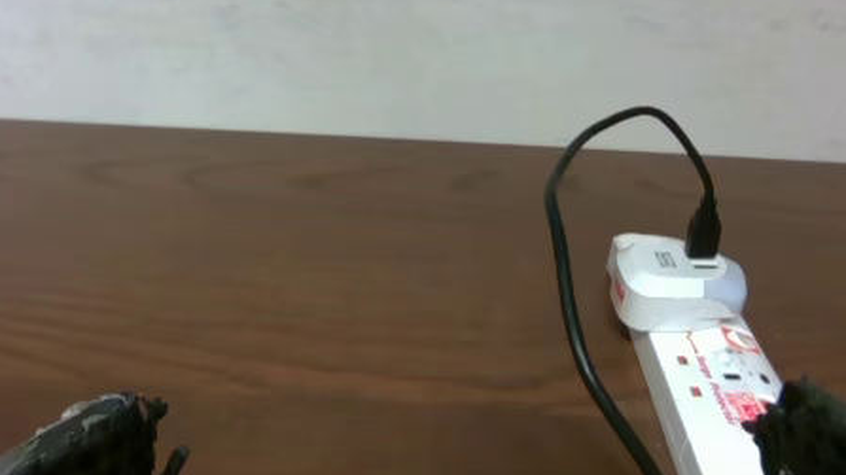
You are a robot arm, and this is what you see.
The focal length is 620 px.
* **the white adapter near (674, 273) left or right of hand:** Right.
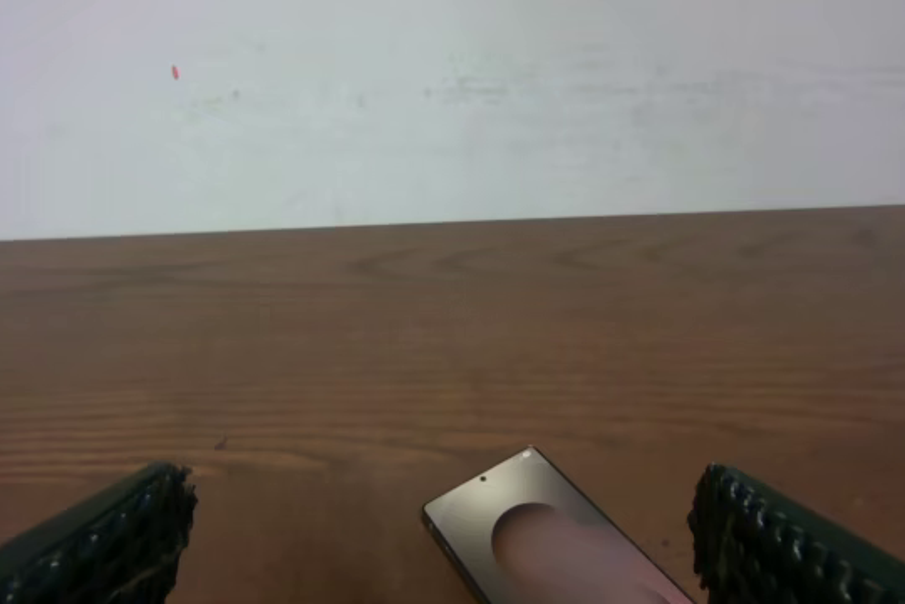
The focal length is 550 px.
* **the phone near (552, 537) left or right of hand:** Right.
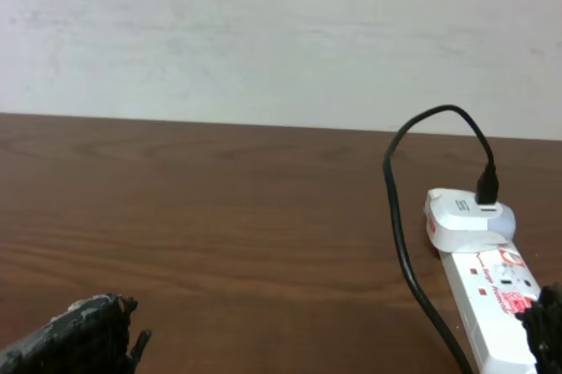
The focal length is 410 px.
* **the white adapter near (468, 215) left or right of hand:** Right.
